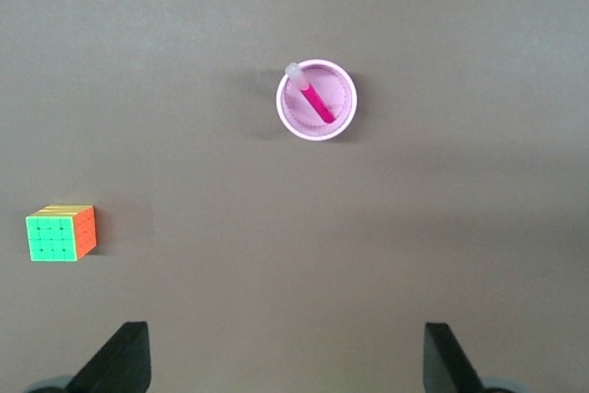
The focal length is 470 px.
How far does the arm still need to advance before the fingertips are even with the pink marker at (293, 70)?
Approximately 13.9 inches

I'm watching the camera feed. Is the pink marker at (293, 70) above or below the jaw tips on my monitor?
Above

